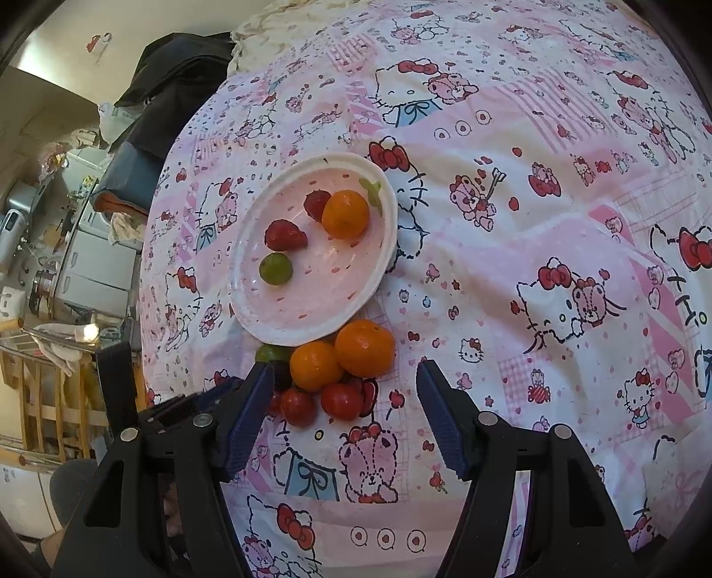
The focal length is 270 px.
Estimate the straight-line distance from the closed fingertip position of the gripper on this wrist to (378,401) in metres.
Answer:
0.076

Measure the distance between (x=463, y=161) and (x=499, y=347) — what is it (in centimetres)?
14.7

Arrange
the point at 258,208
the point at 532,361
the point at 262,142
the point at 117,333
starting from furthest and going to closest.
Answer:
the point at 117,333 → the point at 262,142 → the point at 258,208 → the point at 532,361

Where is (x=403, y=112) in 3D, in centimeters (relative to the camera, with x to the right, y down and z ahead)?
(6.2, -19.2, 23.6)

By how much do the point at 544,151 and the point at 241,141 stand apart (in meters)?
0.446

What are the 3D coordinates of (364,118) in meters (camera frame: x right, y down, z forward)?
(0.021, -0.189, 0.248)

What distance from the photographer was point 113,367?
127mm

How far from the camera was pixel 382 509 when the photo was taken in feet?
0.476

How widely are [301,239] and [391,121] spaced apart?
157 mm

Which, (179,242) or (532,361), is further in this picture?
(179,242)

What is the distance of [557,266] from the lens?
0.437ft

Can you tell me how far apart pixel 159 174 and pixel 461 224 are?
0.669 metres

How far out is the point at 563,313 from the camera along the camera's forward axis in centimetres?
12.4

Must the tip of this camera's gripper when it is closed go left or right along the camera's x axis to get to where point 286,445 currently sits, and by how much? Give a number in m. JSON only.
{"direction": "left", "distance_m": 0.050}

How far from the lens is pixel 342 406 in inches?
7.20

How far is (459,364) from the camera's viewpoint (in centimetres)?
16.6

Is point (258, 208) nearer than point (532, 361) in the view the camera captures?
No

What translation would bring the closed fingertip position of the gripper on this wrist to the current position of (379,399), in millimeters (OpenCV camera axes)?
(24, 39, 60)

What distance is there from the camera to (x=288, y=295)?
0.897 ft

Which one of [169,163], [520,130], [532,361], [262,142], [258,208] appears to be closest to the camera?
[532,361]

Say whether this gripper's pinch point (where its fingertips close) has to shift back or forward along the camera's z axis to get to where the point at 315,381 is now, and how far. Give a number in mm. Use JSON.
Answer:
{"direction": "forward", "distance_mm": 68}

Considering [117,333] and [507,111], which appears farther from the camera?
[117,333]

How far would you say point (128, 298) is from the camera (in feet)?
6.554

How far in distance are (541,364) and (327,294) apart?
183mm

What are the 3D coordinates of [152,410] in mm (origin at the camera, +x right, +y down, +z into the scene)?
(-193, 115, 207)

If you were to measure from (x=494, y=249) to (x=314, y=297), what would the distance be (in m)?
0.161

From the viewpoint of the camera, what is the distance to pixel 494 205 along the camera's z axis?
176 mm
